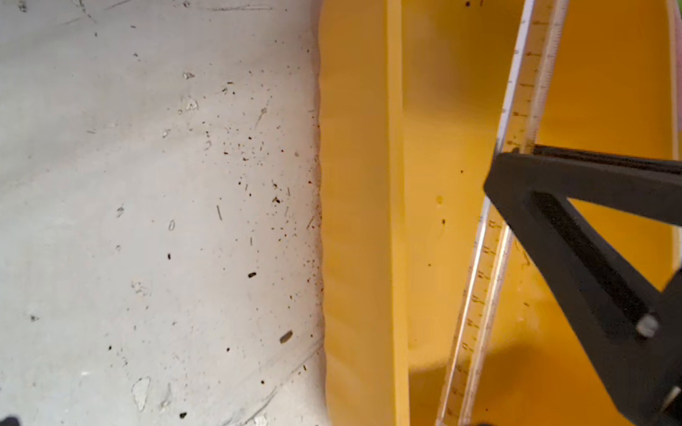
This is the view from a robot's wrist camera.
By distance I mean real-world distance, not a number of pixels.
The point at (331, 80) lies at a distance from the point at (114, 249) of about 10.7 cm.
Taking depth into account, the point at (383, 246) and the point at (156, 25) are 11.5 cm apart.
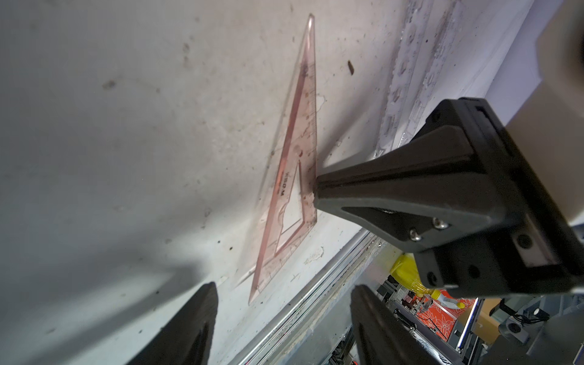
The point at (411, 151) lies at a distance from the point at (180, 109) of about 10.9 cm.
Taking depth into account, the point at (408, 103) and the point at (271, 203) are 15.1 cm apart.
